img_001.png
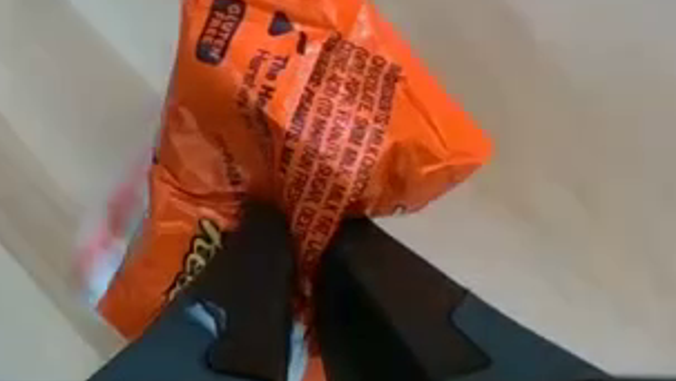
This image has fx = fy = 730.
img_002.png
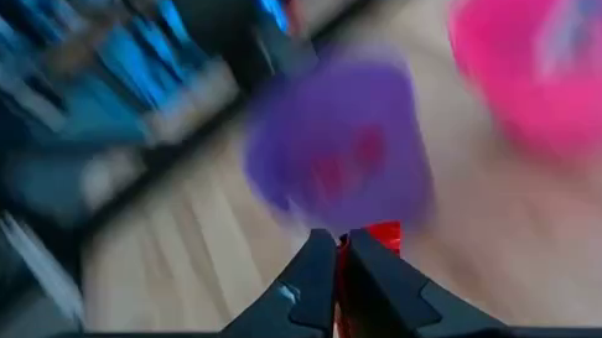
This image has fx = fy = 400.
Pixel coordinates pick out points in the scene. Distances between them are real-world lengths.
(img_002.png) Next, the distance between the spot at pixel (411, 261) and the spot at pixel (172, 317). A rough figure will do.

~256 mm

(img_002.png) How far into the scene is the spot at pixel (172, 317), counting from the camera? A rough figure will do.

~417 mm

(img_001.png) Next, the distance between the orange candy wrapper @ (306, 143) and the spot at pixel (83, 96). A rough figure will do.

~126 mm

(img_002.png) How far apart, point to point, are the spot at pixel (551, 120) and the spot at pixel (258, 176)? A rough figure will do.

~218 mm

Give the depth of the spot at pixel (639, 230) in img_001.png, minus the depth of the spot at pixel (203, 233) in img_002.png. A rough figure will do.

-309 mm

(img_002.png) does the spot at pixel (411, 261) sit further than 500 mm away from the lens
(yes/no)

no

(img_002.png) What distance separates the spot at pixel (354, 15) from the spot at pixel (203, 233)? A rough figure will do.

~356 mm

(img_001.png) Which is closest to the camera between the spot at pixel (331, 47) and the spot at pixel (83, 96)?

the spot at pixel (331, 47)

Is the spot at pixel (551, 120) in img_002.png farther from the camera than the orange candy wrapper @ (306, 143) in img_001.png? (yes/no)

yes

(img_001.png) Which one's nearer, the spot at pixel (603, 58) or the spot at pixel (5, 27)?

the spot at pixel (603, 58)

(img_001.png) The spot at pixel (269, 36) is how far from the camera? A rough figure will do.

~95 mm

